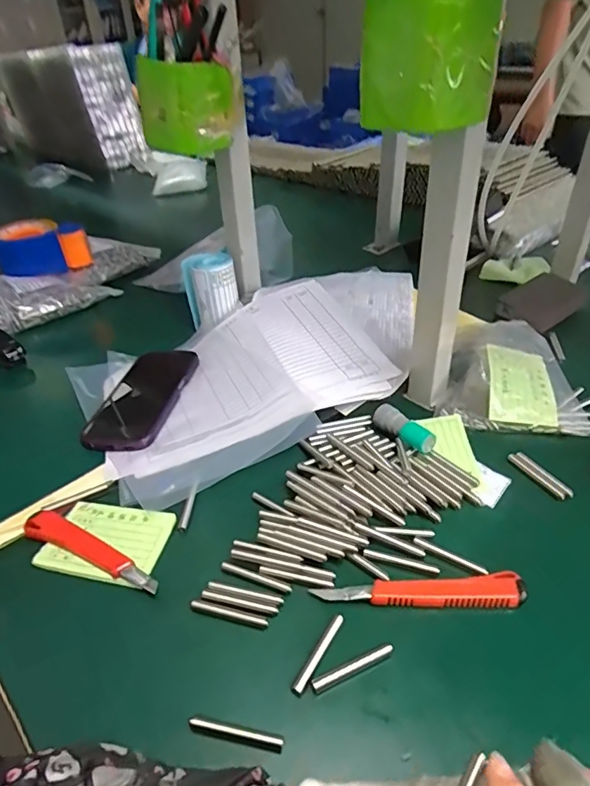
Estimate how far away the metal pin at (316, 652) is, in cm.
34.4
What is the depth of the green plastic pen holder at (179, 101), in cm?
51.4
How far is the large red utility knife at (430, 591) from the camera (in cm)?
37.3
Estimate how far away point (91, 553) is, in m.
0.41
